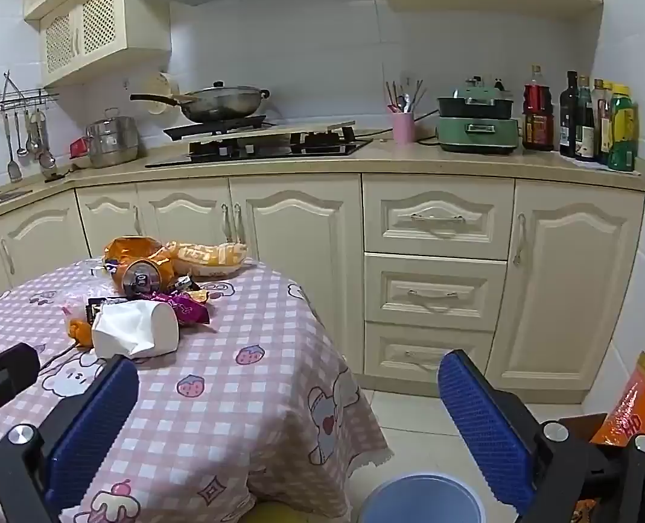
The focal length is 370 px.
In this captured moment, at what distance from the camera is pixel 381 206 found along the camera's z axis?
96.9cm

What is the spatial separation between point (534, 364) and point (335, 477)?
919 millimetres

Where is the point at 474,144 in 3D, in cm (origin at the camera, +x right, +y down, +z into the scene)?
(42.6, -31.8, 93.6)

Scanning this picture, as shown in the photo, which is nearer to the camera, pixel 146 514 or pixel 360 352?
pixel 146 514

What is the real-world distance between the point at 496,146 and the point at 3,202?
5.506 ft

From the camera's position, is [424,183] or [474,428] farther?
[424,183]

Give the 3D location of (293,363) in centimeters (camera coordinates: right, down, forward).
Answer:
(-2.6, 9.5, 33.8)

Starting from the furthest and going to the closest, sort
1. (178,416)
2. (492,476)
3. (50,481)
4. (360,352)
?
1. (360,352)
2. (178,416)
3. (492,476)
4. (50,481)

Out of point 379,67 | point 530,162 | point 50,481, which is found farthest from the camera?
point 379,67

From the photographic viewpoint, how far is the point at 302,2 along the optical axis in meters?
1.287

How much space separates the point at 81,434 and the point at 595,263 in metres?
1.119

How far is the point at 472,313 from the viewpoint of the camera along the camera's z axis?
1.005m

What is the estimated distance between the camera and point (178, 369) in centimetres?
32.9

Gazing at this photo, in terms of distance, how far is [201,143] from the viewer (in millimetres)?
1268

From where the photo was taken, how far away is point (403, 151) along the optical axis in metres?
1.059

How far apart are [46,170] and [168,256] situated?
1.755 m

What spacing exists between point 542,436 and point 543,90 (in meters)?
1.283

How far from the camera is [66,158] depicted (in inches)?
67.92

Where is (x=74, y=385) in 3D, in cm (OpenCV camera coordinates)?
(-24.4, 12.8, 29.8)

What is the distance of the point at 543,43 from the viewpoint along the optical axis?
106.0 cm

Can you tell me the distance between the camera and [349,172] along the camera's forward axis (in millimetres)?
958

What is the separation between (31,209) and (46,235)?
12.7cm

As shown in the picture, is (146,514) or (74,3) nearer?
(146,514)
